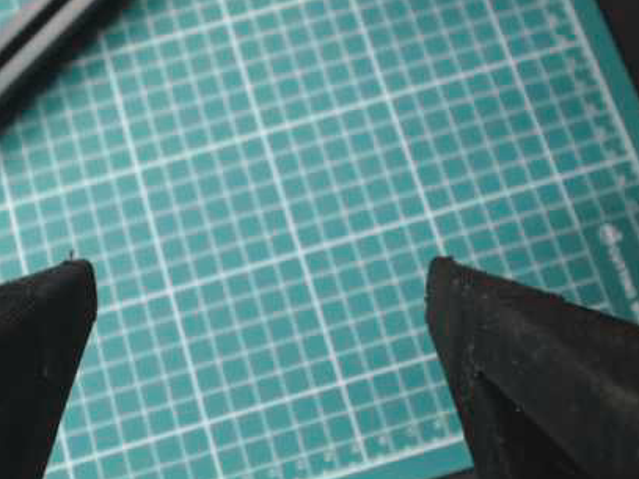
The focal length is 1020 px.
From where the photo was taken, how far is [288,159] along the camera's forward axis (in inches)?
14.89

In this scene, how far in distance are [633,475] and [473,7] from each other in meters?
0.329

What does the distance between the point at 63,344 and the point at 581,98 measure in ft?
0.940

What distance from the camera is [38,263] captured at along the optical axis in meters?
0.366

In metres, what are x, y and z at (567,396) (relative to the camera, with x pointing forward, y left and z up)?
(0.101, -0.024, -0.015)

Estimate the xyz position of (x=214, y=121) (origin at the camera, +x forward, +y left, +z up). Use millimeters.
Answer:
(382, 39, 44)

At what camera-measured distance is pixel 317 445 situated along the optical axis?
1.147ft

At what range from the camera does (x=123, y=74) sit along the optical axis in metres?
0.386

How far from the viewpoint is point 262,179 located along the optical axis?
37.6 cm

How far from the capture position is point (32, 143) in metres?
0.378

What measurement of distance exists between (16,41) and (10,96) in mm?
21

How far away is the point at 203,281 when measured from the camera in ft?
1.197

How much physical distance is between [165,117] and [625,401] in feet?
1.012

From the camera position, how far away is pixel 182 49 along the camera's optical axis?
0.390 meters

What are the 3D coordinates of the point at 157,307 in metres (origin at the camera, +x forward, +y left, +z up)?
(0.362, 0.058, -0.024)

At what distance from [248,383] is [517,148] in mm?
131

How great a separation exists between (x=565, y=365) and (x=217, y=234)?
0.275 meters

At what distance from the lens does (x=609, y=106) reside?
15.19 inches
